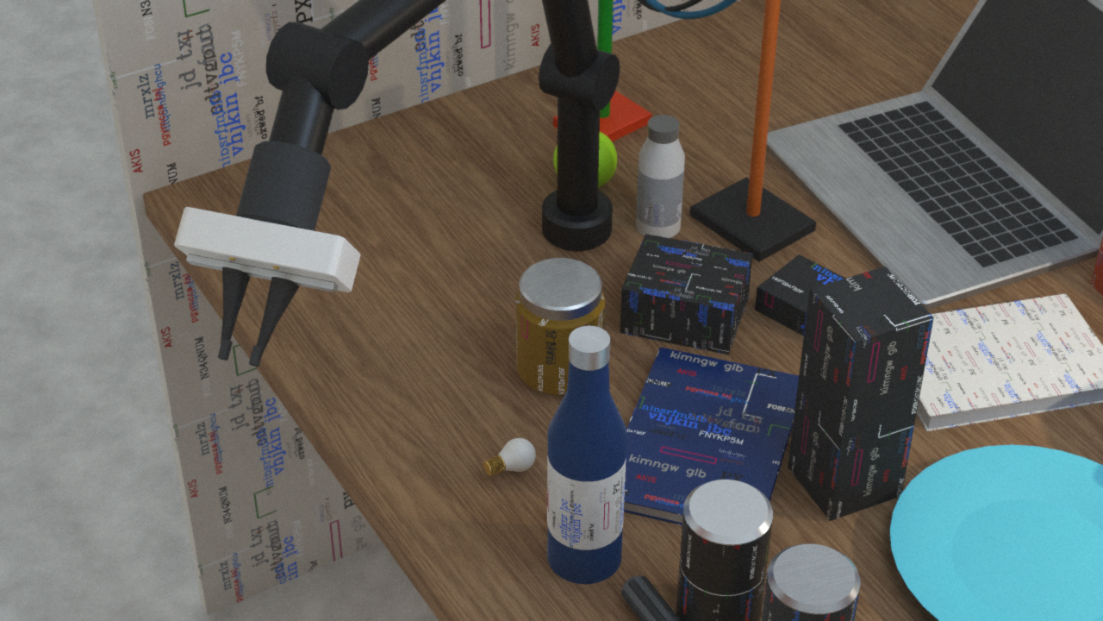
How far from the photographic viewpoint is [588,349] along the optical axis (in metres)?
1.31

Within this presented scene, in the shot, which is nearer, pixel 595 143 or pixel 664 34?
pixel 595 143

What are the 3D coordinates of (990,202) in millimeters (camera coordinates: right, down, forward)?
(438, -108, 1814)

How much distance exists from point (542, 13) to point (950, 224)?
511 millimetres

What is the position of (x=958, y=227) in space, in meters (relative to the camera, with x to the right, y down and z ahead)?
(0.399, -0.082, 1.782)

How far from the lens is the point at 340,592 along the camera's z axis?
2.28 metres

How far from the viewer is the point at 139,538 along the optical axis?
2.35m

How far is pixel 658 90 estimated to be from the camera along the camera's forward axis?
1991mm

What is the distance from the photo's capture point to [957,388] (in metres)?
1.59

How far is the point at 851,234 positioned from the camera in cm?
178.0

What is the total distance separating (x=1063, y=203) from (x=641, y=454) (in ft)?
1.81

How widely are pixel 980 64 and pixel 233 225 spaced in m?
0.93

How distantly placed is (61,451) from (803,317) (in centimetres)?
122.0

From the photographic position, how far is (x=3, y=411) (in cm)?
252.9

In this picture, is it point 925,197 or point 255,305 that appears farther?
point 925,197

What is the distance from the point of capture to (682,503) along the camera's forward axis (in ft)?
4.90

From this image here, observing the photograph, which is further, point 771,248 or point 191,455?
point 191,455
